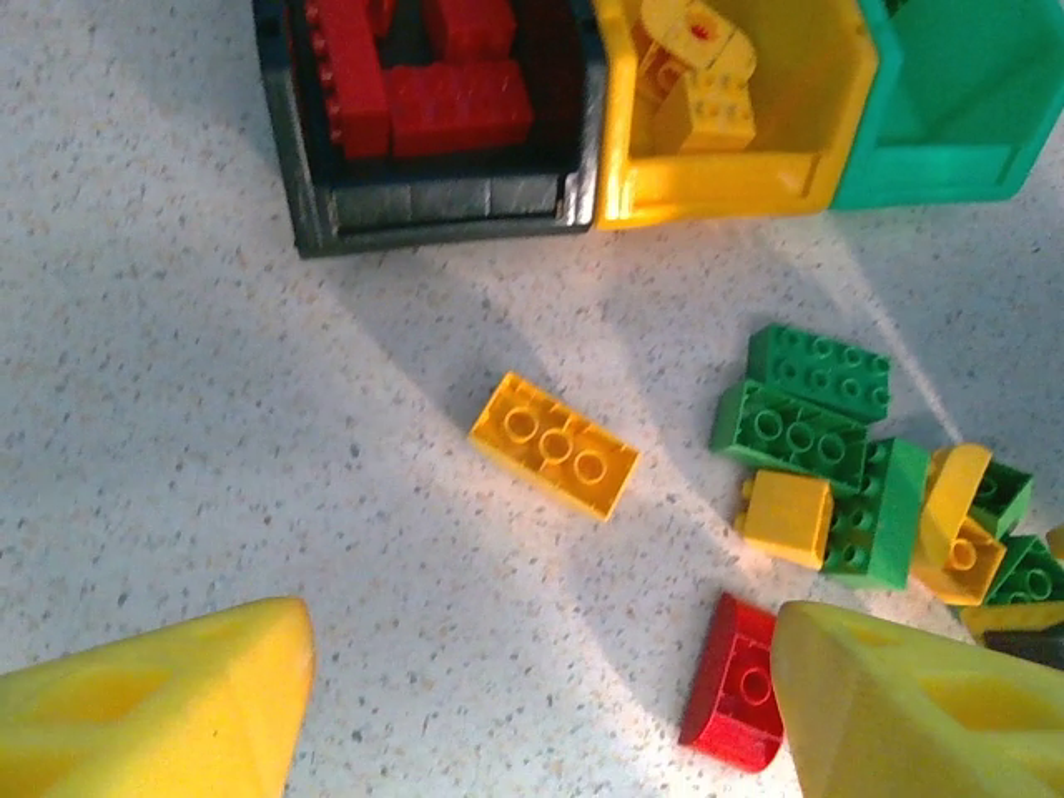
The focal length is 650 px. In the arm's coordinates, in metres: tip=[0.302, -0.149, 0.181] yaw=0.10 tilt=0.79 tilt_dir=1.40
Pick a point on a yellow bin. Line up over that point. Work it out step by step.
Yellow bin: pixel (715, 180)
Where the gripper would land: (429, 605)
Error right in the picture ≈ 0.111 m
Error up in the picture ≈ 0.178 m
Picture right, in the arm's axes = (cos(yaw), sin(yaw)) = (cos(0.10), sin(0.10)) = (0.995, 0.100)
Picture up, in the arm's axes = (-sin(yaw), cos(yaw)) = (-0.100, 0.995)
Move = error right · picture right + error up · picture up = 0.111 · (0.995, 0.100) + 0.178 · (-0.100, 0.995) = (0.093, 0.188) m
Goal = tip + move = (0.302, -0.149) + (0.093, 0.188) = (0.395, 0.039) m
Length of the move = √(0.093² + 0.188²) = 0.210 m
Lined up before moving (within 0.02 m)? 0.210 ≥ 0.02, so no
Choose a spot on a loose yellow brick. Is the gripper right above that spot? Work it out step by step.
Loose yellow brick: pixel (556, 444)
Where the gripper would land: (429, 605)
Error right in the picture ≈ 0.046 m
Error up in the picture ≈ 0.063 m
Picture right, in the arm's axes = (cos(yaw), sin(yaw)) = (cos(0.10), sin(0.10)) = (0.995, 0.100)
Picture up, in the arm's axes = (-sin(yaw), cos(yaw)) = (-0.100, 0.995)
Move = error right · picture right + error up · picture up = 0.046 · (0.995, 0.100) + 0.063 · (-0.100, 0.995) = (0.039, 0.067) m
Goal = tip + move = (0.302, -0.149) + (0.039, 0.067) = (0.341, -0.082) m
Length of the move = √(0.039² + 0.067²) = 0.078 m
Lined up (within 0.02 m)? 0.078 ≥ 0.02, so no
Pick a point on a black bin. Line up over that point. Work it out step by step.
Black bin: pixel (448, 203)
Where the gripper would land: (429, 605)
Error right in the picture ≈ -0.003 m
Error up in the picture ≈ 0.151 m
Picture right, in the arm's axes = (cos(yaw), sin(yaw)) = (cos(0.10), sin(0.10)) = (0.995, 0.100)
Picture up, in the arm's axes = (-sin(yaw), cos(yaw)) = (-0.100, 0.995)
Move = error right · picture right + error up · picture up = -0.003 · (0.995, 0.100) + 0.151 · (-0.100, 0.995) = (-0.018, 0.150) m
Goal = tip + move = (0.302, -0.149) + (-0.018, 0.150) = (0.284, 0.001) m
Length of the move = √((-0.018)² + 0.150²) = 0.151 m
Lined up before moving (within 0.02 m)? 0.151 ≥ 0.02, so no
